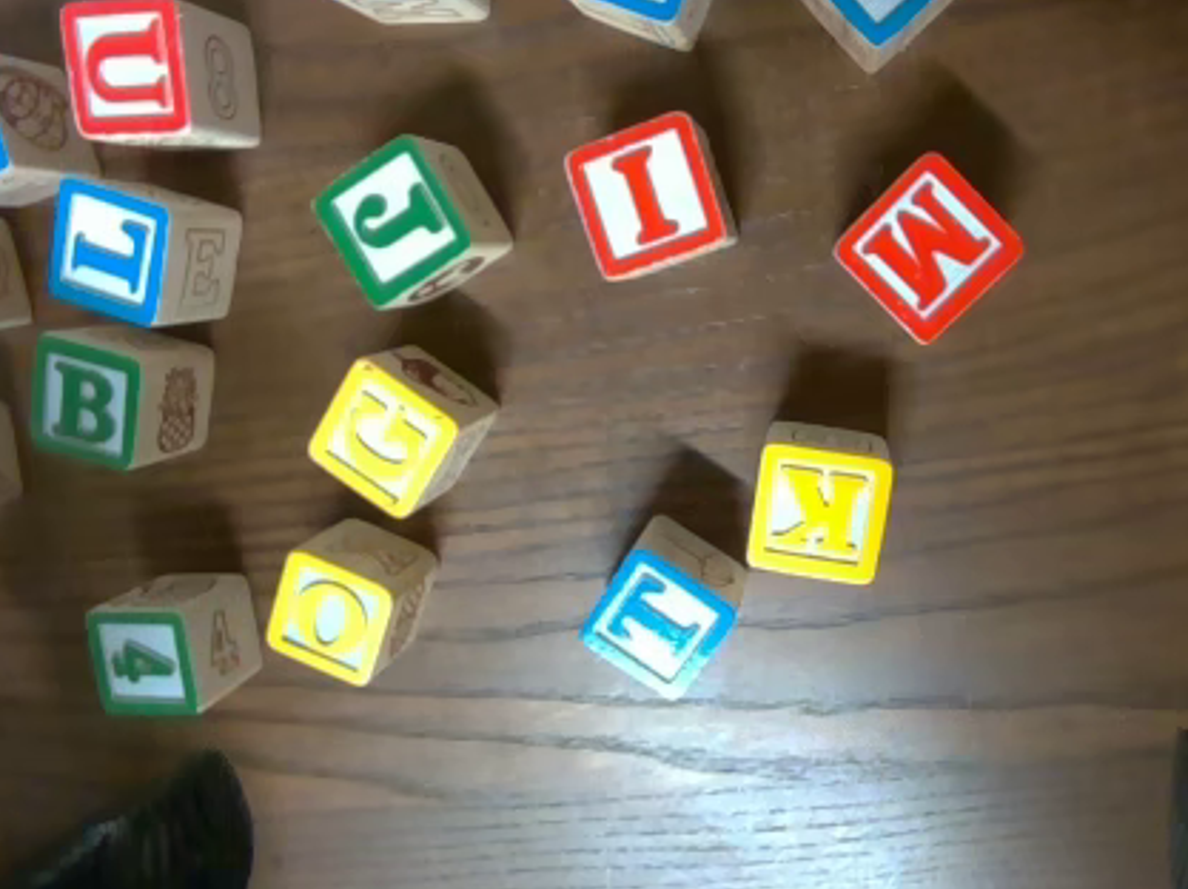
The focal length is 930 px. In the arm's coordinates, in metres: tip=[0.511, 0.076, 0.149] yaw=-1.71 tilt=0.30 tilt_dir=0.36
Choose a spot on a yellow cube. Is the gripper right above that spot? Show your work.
Yellow cube: at (827, 471)
Where the gripper would land: (767, 527)
Error right in the picture ≈ 0.013 m
Error up in the picture ≈ 0.014 m
Picture right, in the arm's axes = (cos(yaw), sin(yaw)) = (cos(-1.71), sin(-1.71)) = (-0.139, -0.990)
Picture up, in the arm's axes = (-sin(yaw), cos(yaw)) = (0.990, -0.139)
Move = error right × picture right + error up × picture up = 0.013 × (-0.139, -0.990) + 0.014 × (0.990, -0.139) = (0.012, -0.015) m
Target = tip + move = (0.511, 0.076) + (0.012, -0.015) = (0.523, 0.061) m
Distance to move = √(0.012² + (-0.015)²) = 0.019 m
Lined up (within 0.02 m)? 0.019 < 0.02, so yes
